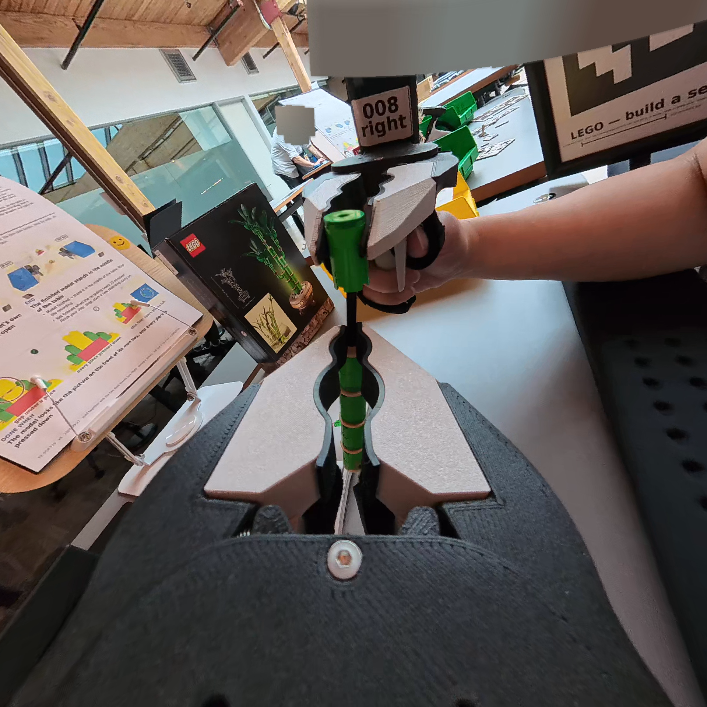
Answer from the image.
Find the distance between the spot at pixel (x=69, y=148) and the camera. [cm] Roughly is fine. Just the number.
237
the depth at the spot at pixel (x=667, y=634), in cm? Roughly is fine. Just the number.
15
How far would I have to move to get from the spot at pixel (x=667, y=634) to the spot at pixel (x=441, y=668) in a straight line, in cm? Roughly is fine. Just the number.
21
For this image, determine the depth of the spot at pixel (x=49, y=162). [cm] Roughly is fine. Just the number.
338
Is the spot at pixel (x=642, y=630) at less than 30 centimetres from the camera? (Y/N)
Y.
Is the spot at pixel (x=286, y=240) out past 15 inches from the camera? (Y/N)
Y.
